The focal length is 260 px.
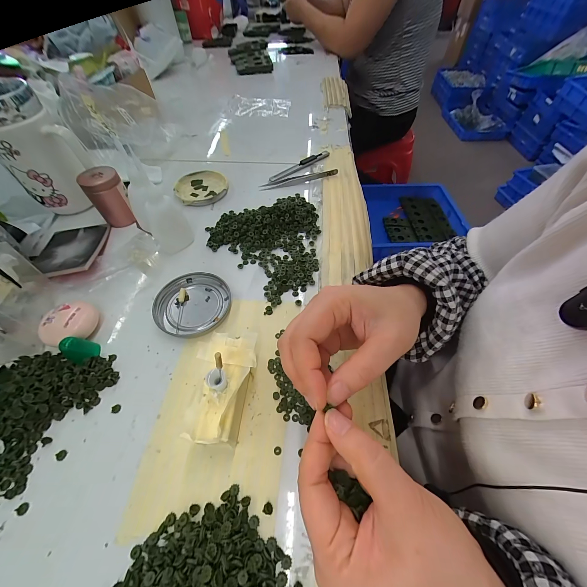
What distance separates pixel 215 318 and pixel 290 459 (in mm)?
150

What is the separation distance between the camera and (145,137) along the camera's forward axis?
43.1 centimetres

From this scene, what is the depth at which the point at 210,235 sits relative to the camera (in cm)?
34.3

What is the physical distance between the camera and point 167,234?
30.3cm

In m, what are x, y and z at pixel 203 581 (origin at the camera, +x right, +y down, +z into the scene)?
(-0.054, 0.173, 0.155)

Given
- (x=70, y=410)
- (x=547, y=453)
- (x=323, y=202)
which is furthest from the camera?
(x=323, y=202)

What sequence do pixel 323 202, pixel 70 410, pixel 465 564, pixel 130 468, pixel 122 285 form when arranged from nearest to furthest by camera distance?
pixel 465 564
pixel 130 468
pixel 70 410
pixel 122 285
pixel 323 202

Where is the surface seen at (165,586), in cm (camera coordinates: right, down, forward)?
(-7.7, 17.6, 15.5)

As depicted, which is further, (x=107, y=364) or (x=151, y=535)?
(x=107, y=364)

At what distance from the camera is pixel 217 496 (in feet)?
0.61

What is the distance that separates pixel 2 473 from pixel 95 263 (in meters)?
0.20

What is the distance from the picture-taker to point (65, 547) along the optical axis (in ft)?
0.57

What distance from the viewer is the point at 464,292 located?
268 millimetres

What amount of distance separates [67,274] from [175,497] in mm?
255

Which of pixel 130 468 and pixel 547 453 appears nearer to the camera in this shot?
pixel 547 453

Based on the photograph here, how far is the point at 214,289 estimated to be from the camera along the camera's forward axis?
29.4 cm

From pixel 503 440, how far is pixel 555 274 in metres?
0.12

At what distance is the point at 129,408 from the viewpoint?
223 mm

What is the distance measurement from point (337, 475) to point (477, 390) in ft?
0.43

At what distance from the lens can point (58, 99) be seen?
374 millimetres

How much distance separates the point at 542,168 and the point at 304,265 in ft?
6.32

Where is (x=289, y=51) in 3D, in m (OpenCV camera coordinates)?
(-0.013, -0.834, 0.888)

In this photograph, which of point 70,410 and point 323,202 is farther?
point 323,202
